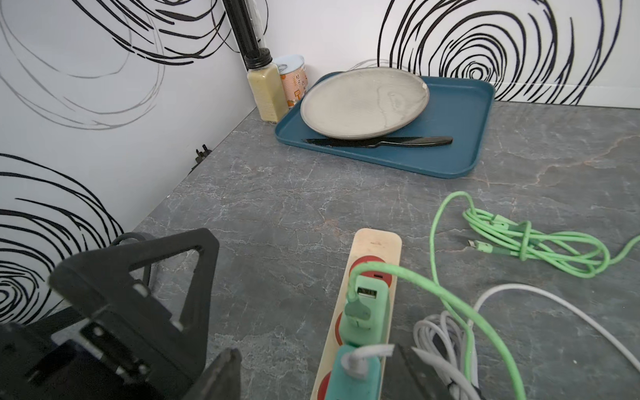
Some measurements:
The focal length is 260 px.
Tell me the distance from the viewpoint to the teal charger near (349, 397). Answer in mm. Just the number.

129

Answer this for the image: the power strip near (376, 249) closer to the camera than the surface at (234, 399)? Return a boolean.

false

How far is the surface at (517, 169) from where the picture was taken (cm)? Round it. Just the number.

31

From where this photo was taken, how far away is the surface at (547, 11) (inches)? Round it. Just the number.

14

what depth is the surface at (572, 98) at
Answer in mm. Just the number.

400

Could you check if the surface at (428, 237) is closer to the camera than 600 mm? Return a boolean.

true

